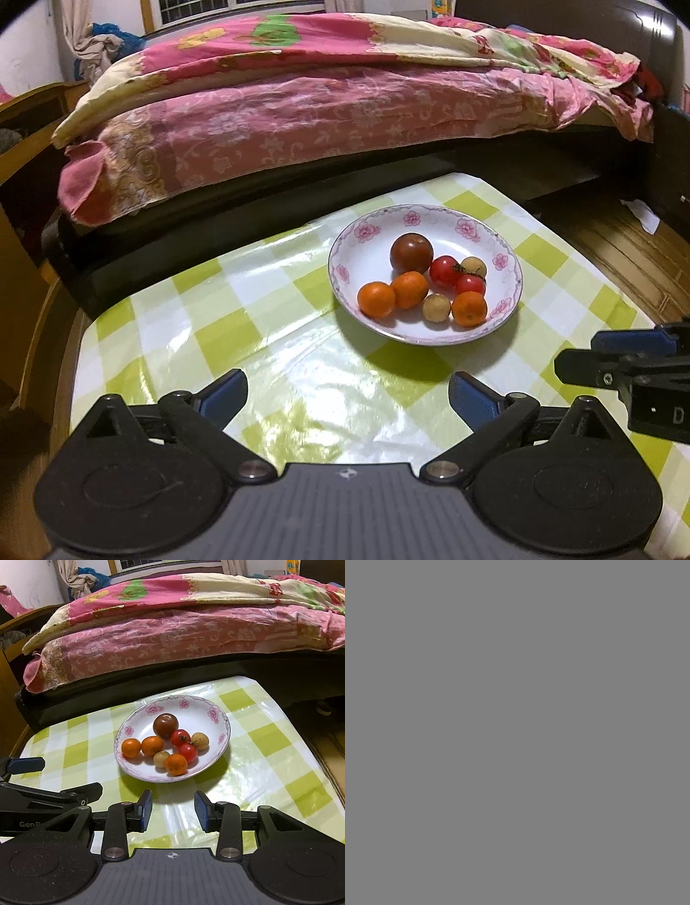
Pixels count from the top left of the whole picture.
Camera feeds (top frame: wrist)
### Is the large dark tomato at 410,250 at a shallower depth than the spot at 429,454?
no

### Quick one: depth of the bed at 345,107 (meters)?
Its depth is about 0.325 meters.

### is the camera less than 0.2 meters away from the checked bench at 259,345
no

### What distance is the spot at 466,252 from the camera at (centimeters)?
Roughly 32.4 centimeters.

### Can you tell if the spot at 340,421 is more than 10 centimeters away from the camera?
yes

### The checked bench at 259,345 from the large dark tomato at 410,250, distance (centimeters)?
My estimate is 16.0 centimeters.

